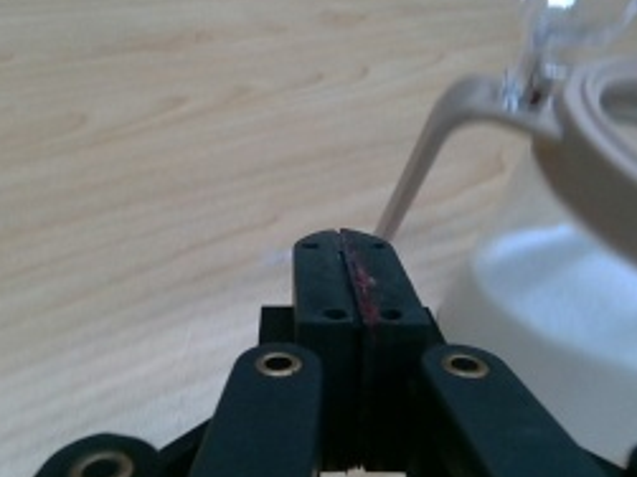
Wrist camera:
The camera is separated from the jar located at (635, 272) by 0.13 metres.
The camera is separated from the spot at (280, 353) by 0.07 metres.
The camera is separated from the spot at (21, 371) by 0.15 metres.
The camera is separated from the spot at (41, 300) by 0.17 metres.
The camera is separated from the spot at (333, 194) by 0.24 metres.
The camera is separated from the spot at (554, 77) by 0.13 metres.
